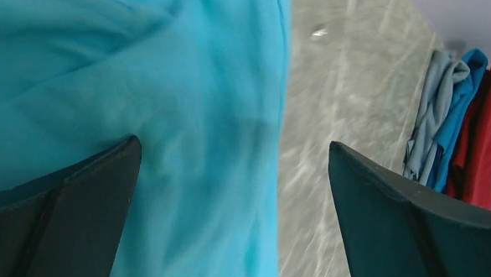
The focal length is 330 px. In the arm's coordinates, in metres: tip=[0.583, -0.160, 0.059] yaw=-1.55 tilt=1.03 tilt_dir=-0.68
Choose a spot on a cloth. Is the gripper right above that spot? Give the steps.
Cloth: at (136, 19)
Spot straight below the gripper: (189, 134)
Gap right in the image ≈ -0.027 m
Gap up in the image ≈ 0.057 m
Image right, in the arm's axes = (cos(yaw), sin(yaw)) = (cos(-1.55), sin(-1.55)) = (0.021, -1.000)
Image up, in the arm's axes = (-sin(yaw), cos(yaw)) = (1.000, 0.021)
Move = gap right * image right + gap up * image up = -0.027 * (0.021, -1.000) + 0.057 * (1.000, 0.021) = (0.056, 0.028) m
New position = tip + move = (0.583, -0.160) + (0.056, 0.028) = (0.639, -0.132) m
Distance to move = sqrt(0.056^2 + 0.028^2) = 0.063 m
Lined up (within 0.02 m)? 0.063 >= 0.02, so no
